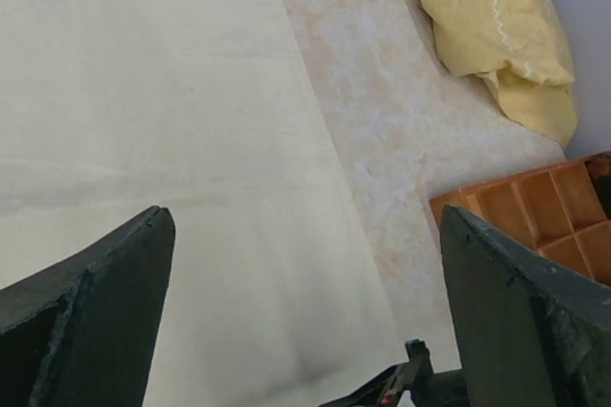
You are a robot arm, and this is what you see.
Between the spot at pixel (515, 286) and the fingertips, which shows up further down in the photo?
the spot at pixel (515, 286)
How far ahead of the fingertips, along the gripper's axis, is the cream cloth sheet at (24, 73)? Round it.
approx. 24 centimeters
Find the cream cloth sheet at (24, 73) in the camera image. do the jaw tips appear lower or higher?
lower
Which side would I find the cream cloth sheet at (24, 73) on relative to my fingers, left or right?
left
